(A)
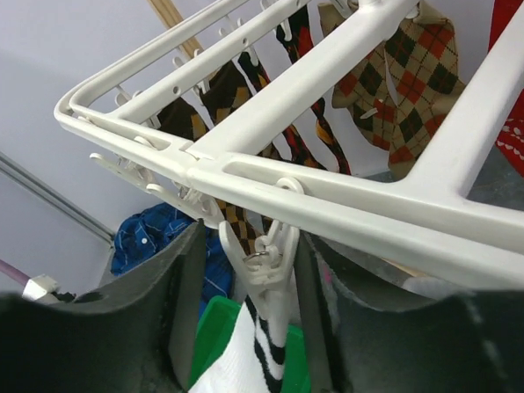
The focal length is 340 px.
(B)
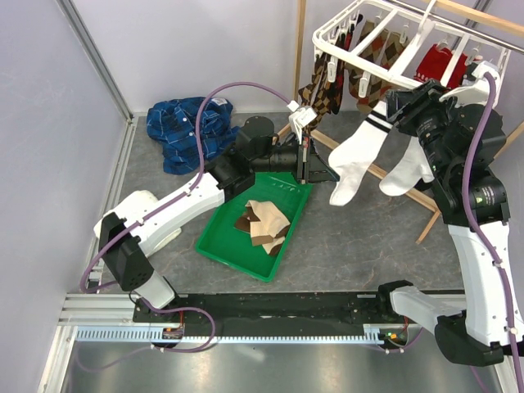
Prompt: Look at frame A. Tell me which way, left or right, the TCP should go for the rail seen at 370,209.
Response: Right

